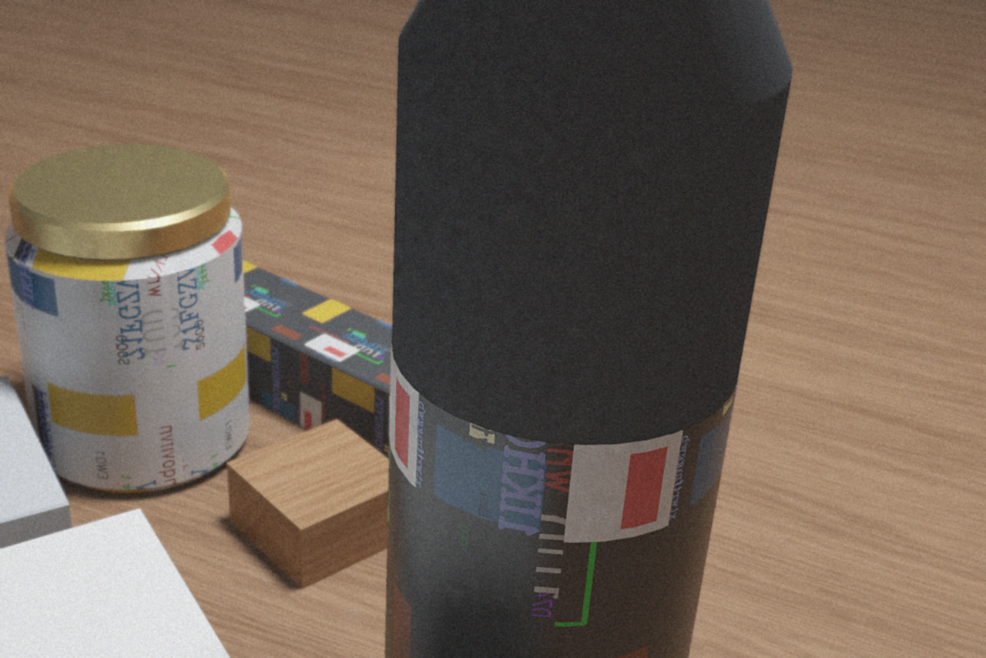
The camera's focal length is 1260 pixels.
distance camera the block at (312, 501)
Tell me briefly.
I'd say 0.466 m.
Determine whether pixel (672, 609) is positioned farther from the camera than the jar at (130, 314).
nope
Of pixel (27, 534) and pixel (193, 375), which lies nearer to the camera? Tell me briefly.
pixel (27, 534)
